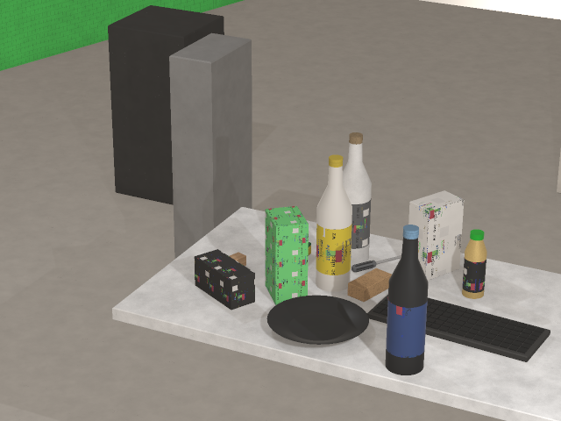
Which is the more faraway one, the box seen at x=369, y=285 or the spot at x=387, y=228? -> spot at x=387, y=228
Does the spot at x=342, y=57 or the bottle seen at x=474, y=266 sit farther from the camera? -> spot at x=342, y=57
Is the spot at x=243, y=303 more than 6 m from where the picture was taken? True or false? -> False.
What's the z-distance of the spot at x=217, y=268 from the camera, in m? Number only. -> 3.01
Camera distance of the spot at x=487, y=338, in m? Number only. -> 2.86
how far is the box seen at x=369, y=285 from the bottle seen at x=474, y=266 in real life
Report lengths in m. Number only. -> 0.23
